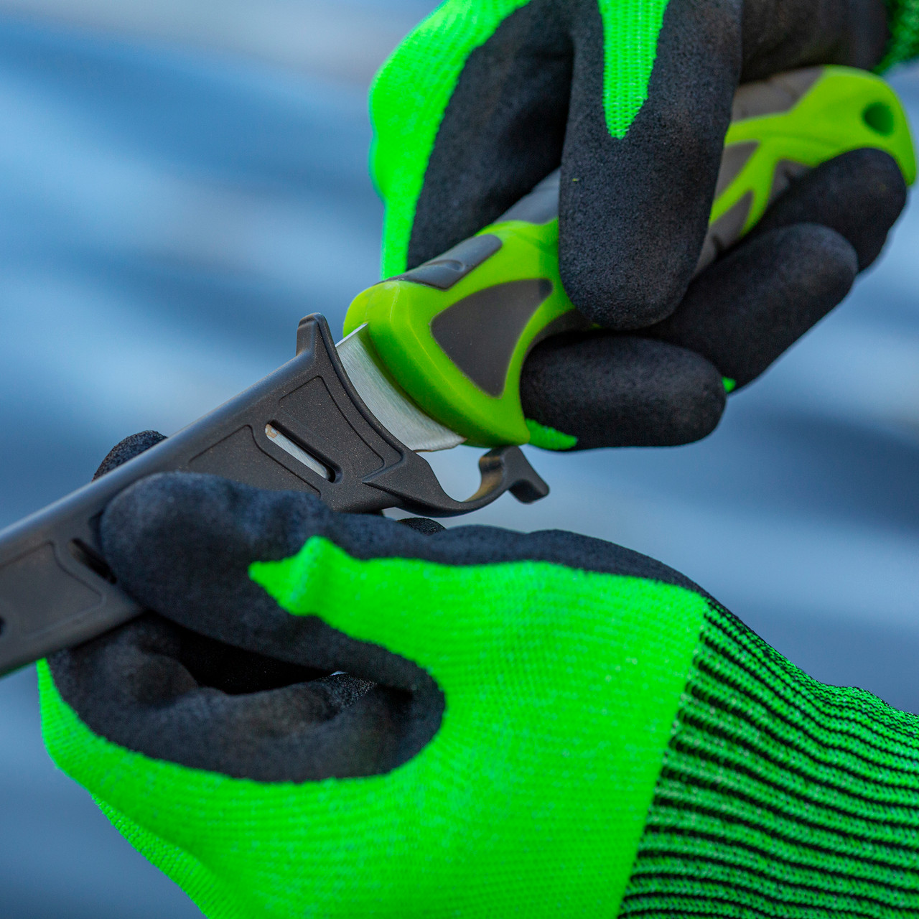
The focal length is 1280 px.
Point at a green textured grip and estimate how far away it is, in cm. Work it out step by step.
Location: (519, 269)
Edges: (390, 370), (887, 85)
Apparent span = √((887 - 390)² + (370 - 85)²) = 573 px
True span ≈ 12.5 cm
Depth = focal length · true span / apparent span = 1280 · 12.5 / 573 = 27.9 cm
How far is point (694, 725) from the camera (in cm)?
22.2
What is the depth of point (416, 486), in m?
0.255
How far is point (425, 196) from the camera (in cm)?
31.4
